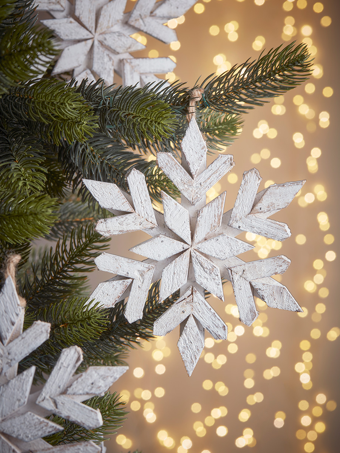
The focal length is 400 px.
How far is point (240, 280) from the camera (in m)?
0.28
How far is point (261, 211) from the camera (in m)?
0.27
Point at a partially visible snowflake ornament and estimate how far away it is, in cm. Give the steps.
Pixel: (193, 246)
Edges: (188, 373), (193, 117)
Apparent size = √((193 − 188)² + (373 − 117)²) = 256 px
Physical size ≈ 17.5 cm
Depth = focal length × physical size ÷ apparent size = 400 × 17.5 ÷ 256 = 27.3 cm
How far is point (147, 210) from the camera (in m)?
0.27
